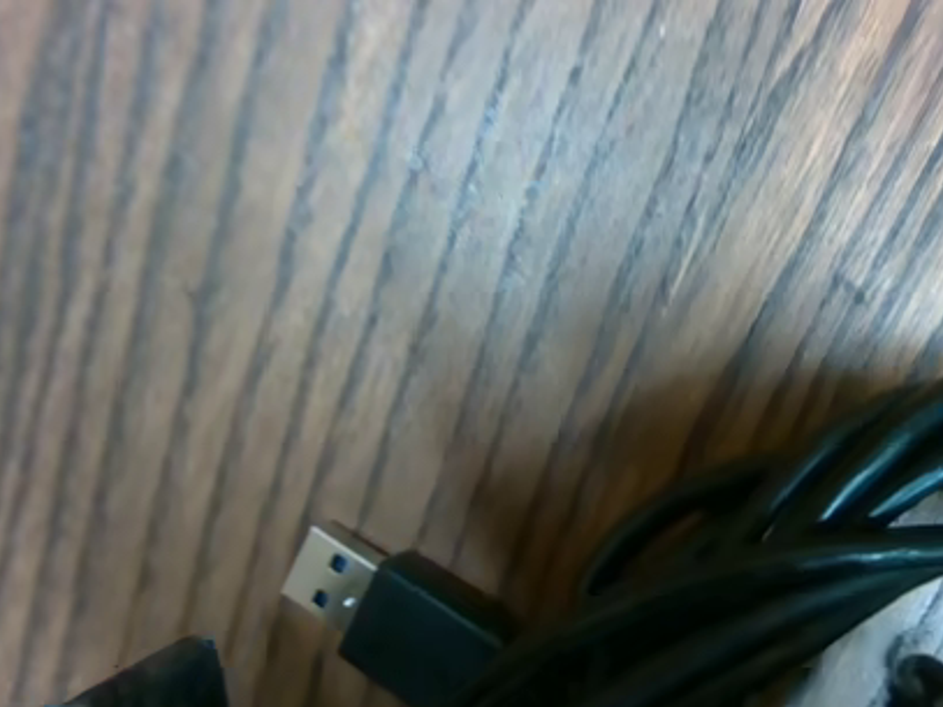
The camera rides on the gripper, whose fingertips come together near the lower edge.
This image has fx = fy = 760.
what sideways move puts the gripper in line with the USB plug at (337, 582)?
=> left by 0.032m
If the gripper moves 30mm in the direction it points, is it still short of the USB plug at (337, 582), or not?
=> no
